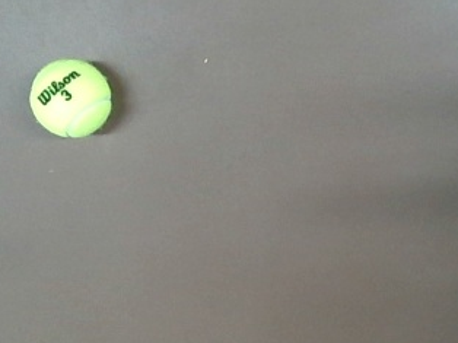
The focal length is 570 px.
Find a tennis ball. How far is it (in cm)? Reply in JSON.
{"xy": [69, 95], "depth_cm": 47.5}
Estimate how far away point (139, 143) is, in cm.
54.3
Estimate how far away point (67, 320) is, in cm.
58.1
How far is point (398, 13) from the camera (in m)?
0.518
